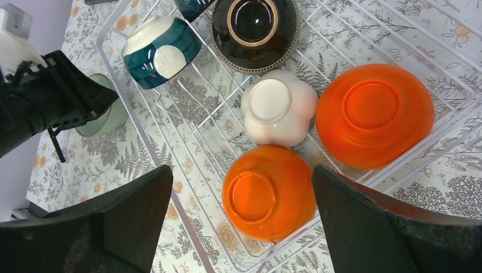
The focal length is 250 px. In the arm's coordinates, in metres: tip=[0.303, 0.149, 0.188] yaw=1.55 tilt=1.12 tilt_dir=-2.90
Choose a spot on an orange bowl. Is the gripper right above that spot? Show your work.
Orange bowl: at (268, 195)
Spot straight below the gripper: (301, 175)
Gap right in the picture ~ -0.028 m
Gap up in the picture ~ -0.022 m
Picture right, in the arm's axes = (cos(yaw), sin(yaw)) = (cos(1.55), sin(1.55)) = (0.021, 1.000)
Picture up, in the arm's axes = (-sin(yaw), cos(yaw)) = (-1.000, 0.021)
Move = gap right * picture right + gap up * picture up = -0.028 * (0.021, 1.000) + (-0.022) * (-1.000, 0.021) = (0.021, -0.028) m
New position = tip + move = (0.303, 0.149) + (0.021, -0.028) = (0.324, 0.121) m
Distance to move = sqrt(0.021**2 + (-0.028)**2) = 0.035 m
Lined up (within 0.02 m)? 0.035 >= 0.02, so no
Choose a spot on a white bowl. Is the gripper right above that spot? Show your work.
White bowl: at (278, 102)
Spot straight below the gripper: (301, 175)
Gap right in the picture ~ -0.018 m
Gap up in the picture ~ 0.079 m
Picture right, in the arm's axes = (cos(yaw), sin(yaw)) = (cos(1.55), sin(1.55)) = (0.021, 1.000)
Picture up, in the arm's axes = (-sin(yaw), cos(yaw)) = (-1.000, 0.021)
Move = gap right * picture right + gap up * picture up = -0.018 * (0.021, 1.000) + 0.079 * (-1.000, 0.021) = (-0.079, -0.016) m
New position = tip + move = (0.303, 0.149) + (-0.079, -0.016) = (0.224, 0.133) m
Distance to move = sqrt((-0.079)**2 + (-0.016)**2) = 0.081 m
Lined up (within 0.02 m)? 0.081 >= 0.02, so no
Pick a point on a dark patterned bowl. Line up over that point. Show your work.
Dark patterned bowl: at (255, 33)
Spot straight below the gripper: (301, 175)
Gap right in the picture ~ -0.027 m
Gap up in the picture ~ 0.146 m
Picture right, in the arm's axes = (cos(yaw), sin(yaw)) = (cos(1.55), sin(1.55)) = (0.021, 1.000)
Picture up, in the arm's axes = (-sin(yaw), cos(yaw)) = (-1.000, 0.021)
Move = gap right * picture right + gap up * picture up = -0.027 * (0.021, 1.000) + 0.146 * (-1.000, 0.021) = (-0.147, -0.024) m
New position = tip + move = (0.303, 0.149) + (-0.147, -0.024) = (0.156, 0.125) m
Distance to move = sqrt((-0.147)**2 + (-0.024)**2) = 0.149 m
Lined up to begin with (within 0.02 m)? 0.149 >= 0.02, so no
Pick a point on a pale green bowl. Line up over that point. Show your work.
Pale green bowl: at (98, 127)
Spot straight below the gripper: (301, 175)
Gap right in the picture ~ -0.369 m
Gap up in the picture ~ 0.093 m
Picture right, in the arm's axes = (cos(yaw), sin(yaw)) = (cos(1.55), sin(1.55)) = (0.021, 1.000)
Picture up, in the arm's axes = (-sin(yaw), cos(yaw)) = (-1.000, 0.021)
Move = gap right * picture right + gap up * picture up = -0.369 * (0.021, 1.000) + 0.093 * (-1.000, 0.021) = (-0.101, -0.367) m
New position = tip + move = (0.303, 0.149) + (-0.101, -0.367) = (0.202, -0.218) m
Distance to move = sqrt((-0.101)**2 + (-0.367)**2) = 0.381 m
Lined up to begin with (within 0.02 m)? 0.381 >= 0.02, so no
